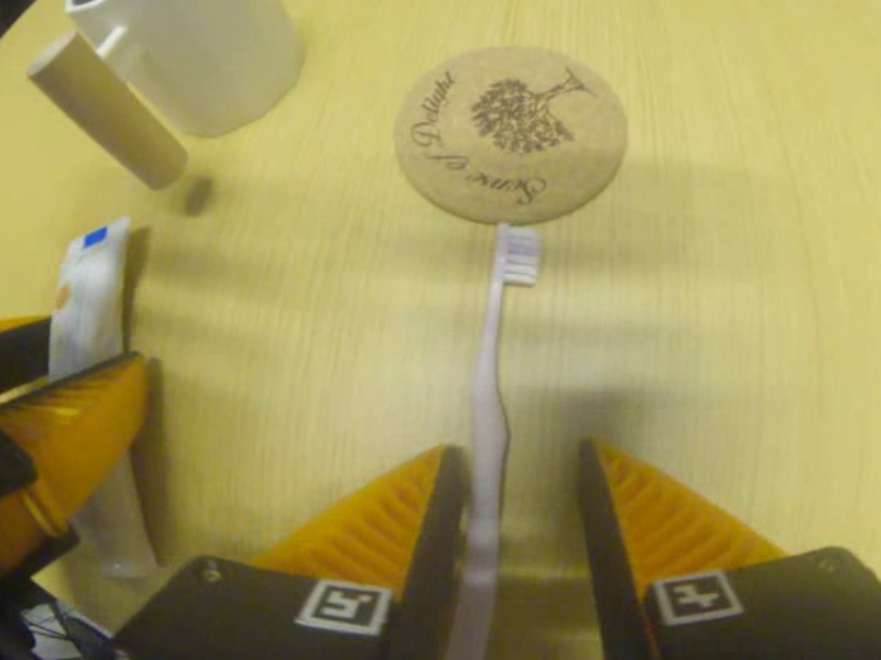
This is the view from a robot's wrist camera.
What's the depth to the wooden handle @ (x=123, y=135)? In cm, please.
11.9 cm
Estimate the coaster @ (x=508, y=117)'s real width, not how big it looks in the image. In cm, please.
9.1 cm
